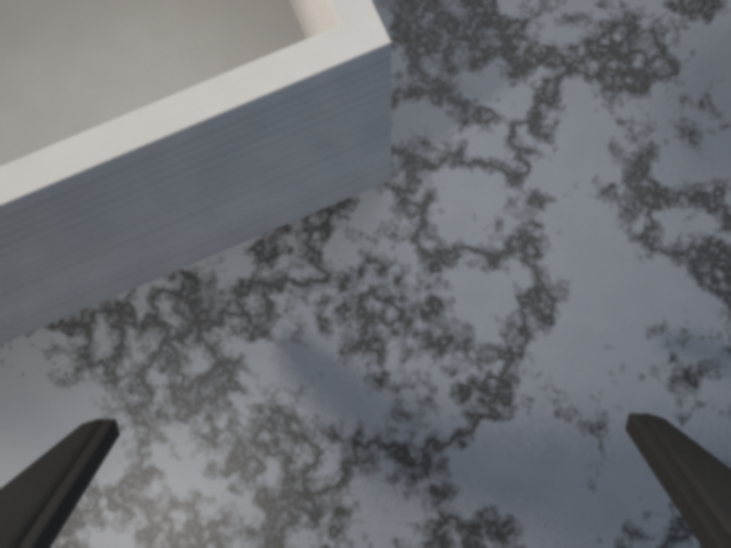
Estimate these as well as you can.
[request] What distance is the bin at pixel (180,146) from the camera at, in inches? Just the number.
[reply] 4.2
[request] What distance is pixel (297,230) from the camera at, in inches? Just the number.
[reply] 7.1
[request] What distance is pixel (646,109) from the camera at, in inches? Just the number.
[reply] 7.1
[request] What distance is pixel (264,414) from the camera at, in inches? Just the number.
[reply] 6.8
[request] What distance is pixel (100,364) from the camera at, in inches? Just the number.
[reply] 7.0
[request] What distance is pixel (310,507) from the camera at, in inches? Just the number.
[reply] 6.6
